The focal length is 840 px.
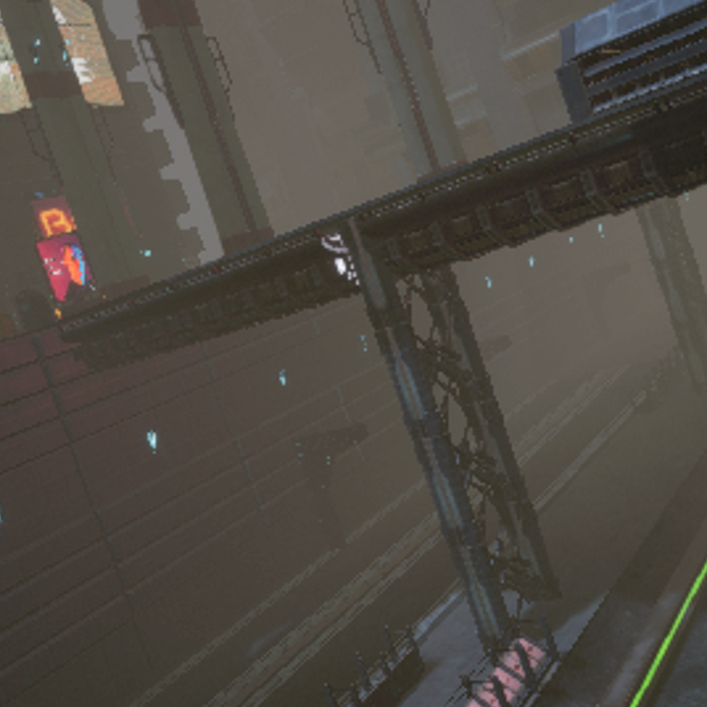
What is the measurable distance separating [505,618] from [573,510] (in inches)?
353

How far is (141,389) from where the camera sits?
3136 cm

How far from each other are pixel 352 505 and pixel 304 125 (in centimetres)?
3923

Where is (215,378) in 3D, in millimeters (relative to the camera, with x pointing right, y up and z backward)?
(-4994, -739, -33718)

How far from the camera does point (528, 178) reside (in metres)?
17.4

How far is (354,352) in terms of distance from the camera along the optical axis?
39.8 meters

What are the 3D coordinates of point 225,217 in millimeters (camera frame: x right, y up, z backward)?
(-4420, 5086, -31316)

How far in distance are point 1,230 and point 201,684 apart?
22.0 metres

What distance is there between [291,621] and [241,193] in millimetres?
15159

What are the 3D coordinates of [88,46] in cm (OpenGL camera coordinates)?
(-1321, 1592, -4424)

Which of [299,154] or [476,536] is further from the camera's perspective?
[299,154]

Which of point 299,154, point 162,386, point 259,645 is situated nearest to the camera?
point 259,645

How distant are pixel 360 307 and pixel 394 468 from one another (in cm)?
769

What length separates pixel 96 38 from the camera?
44.7 meters

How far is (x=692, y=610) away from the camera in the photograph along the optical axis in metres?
22.5

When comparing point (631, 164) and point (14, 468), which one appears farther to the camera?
point (14, 468)

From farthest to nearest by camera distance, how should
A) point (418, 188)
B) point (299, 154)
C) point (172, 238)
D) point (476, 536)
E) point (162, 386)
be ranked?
point (299, 154) → point (172, 238) → point (162, 386) → point (476, 536) → point (418, 188)

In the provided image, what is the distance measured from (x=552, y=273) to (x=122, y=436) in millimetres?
33691

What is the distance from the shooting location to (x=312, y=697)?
24712 millimetres

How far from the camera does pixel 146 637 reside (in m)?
30.2

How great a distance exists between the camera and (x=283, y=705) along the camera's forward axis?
2498cm

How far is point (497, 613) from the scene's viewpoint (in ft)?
72.9

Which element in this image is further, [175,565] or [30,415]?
[175,565]
